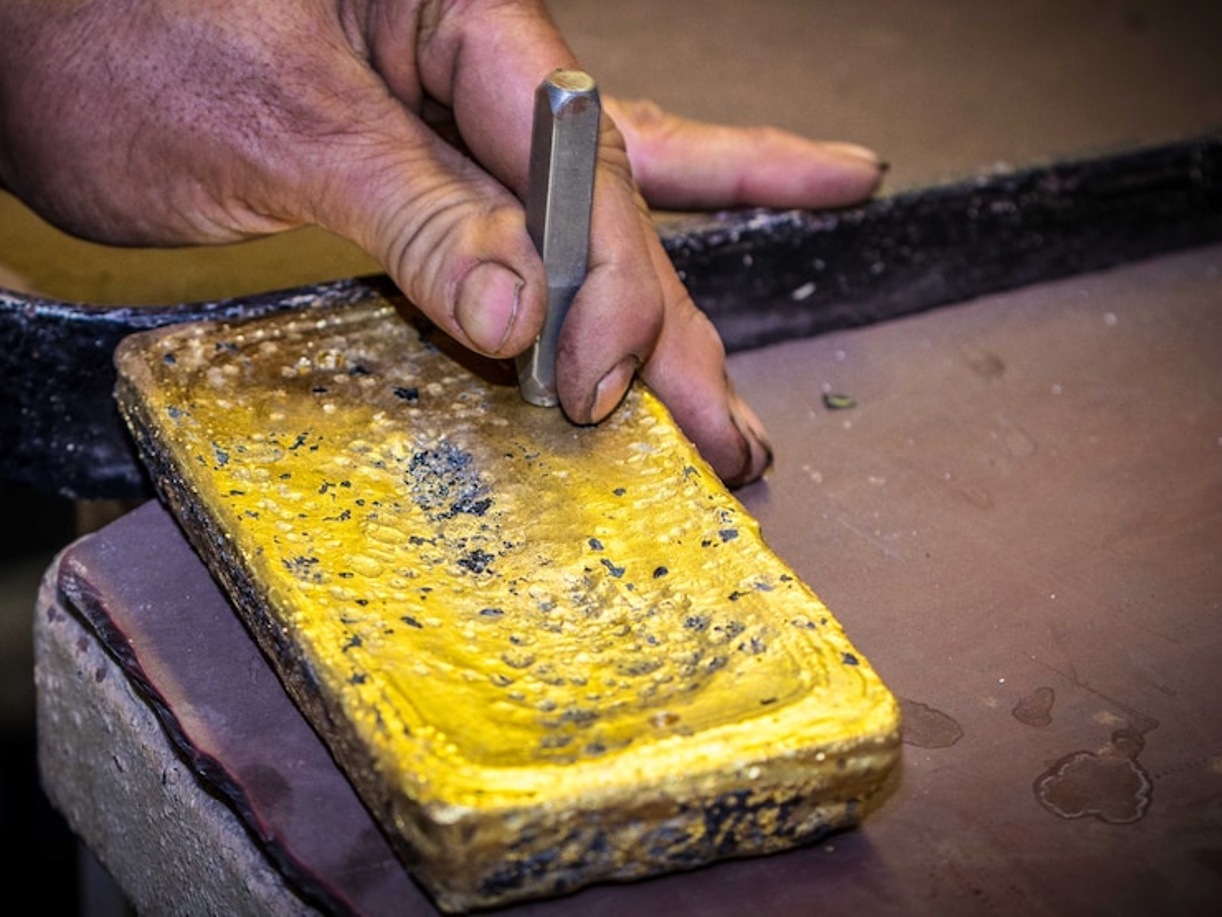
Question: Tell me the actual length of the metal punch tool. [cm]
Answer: 6.3 centimetres

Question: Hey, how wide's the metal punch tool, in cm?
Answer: 1.2 centimetres

